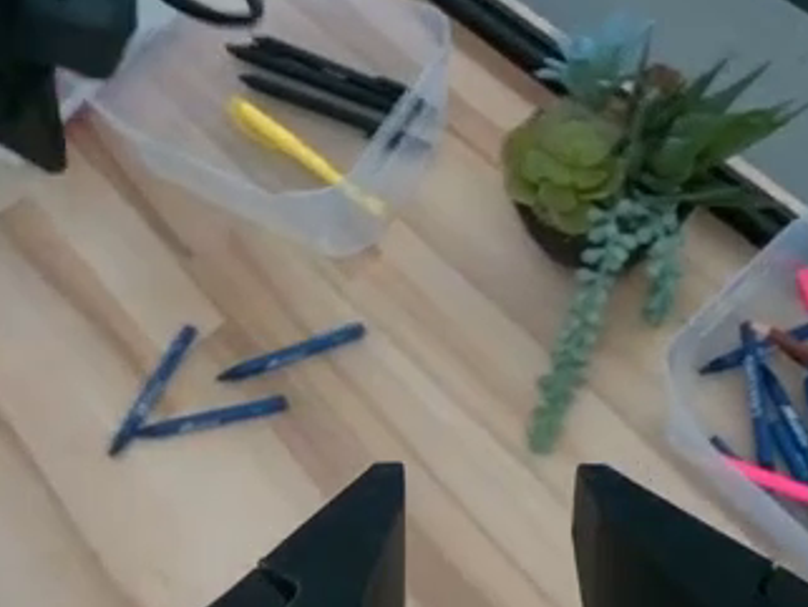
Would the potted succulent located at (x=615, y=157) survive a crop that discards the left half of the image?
Yes.

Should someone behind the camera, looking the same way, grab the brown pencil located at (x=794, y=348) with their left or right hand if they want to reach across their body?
Left.

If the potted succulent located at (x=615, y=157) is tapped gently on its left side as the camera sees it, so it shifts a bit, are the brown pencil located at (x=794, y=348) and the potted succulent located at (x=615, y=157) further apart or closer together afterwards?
Closer together.

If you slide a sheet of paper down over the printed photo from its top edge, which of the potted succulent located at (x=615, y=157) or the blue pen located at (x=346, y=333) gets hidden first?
The potted succulent.

